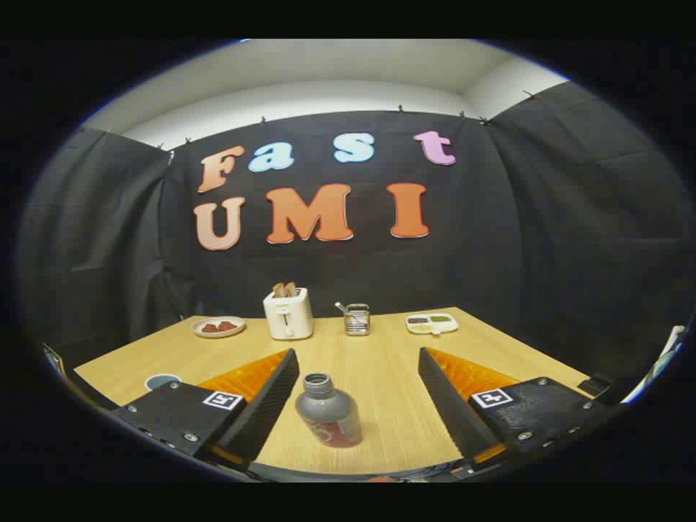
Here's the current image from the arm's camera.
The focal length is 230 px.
The estimated distance from the desk located at (382, 370) to the surface at (330, 341) is 26cm.
The estimated distance from the toaster located at (288, 314) to the surface at (241, 196) is 66cm.
The estimated distance from the small holder located at (357, 319) to the bottle located at (328, 411) is 60cm.
The estimated distance from the booth wall located at (533, 239) to the surface at (417, 122) is 90cm.
The estimated distance from the surface at (246, 243) to the surface at (355, 325) is 61cm.
